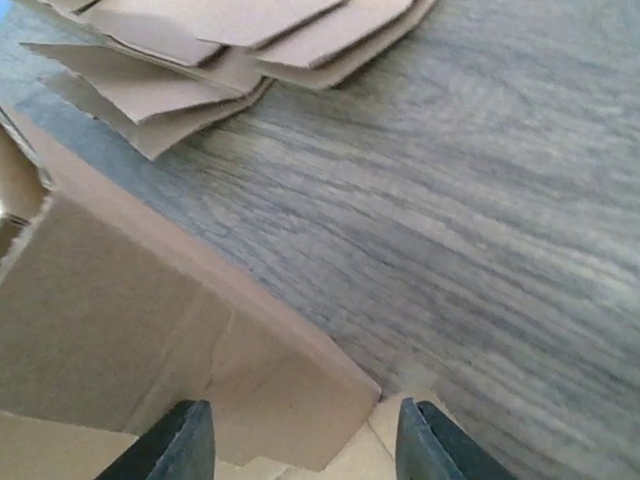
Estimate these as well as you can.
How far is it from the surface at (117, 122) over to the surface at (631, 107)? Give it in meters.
0.224

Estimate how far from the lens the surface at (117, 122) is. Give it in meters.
0.255

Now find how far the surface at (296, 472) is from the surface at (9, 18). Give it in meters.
0.600

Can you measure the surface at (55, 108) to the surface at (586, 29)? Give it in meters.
0.353

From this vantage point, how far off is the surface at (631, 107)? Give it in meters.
0.170

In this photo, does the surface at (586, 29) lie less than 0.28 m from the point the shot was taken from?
Yes.

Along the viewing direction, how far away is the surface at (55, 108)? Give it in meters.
0.376

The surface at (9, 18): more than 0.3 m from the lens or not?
Yes.

